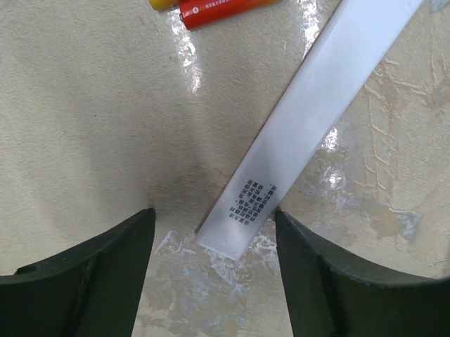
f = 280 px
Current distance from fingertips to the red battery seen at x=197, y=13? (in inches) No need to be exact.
approx. 4 in
